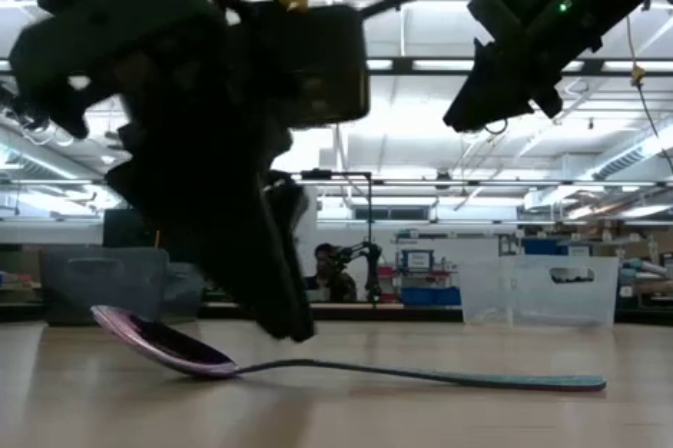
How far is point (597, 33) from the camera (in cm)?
40.2
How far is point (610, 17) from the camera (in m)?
0.40
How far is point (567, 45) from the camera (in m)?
0.40
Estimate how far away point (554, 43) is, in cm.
40.3
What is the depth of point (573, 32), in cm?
39.7
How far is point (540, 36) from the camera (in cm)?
40.4
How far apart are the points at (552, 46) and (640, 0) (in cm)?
7.6
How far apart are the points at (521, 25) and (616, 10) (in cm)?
10.5
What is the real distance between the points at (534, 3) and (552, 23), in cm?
2.7
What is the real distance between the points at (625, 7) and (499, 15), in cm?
12.0
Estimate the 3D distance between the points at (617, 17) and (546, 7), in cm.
5.9
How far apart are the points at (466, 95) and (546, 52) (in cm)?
7.5
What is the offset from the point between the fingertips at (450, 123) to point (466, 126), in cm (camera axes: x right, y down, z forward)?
1.7, 0.2, 0.3
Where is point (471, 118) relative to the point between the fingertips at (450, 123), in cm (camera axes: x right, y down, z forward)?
2.2, -0.6, 0.1
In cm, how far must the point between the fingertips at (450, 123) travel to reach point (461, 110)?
2.8
